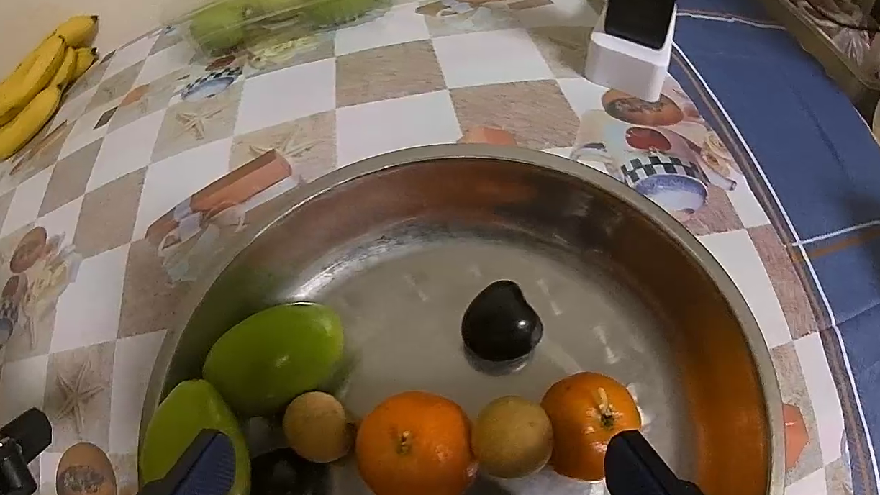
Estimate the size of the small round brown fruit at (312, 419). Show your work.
Actual size ≈ 2.5 cm
Edge pixels: (301, 395), (333, 461)
Size in pixels = √((333 - 301)² + (461 - 395)²) = 73 px
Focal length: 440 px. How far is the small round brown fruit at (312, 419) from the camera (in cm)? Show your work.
Distance from the camera = focal length × actual size / size in pixels = 440 × 2.5 / 73 = 15.1 cm
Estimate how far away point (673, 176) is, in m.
0.192
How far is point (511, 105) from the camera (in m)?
0.224
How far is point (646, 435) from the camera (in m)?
0.148
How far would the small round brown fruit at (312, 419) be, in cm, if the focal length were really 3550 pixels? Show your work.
Distance from the camera = focal length × actual size / size in pixels = 3550 × 2.5 / 73 = 121.6 cm
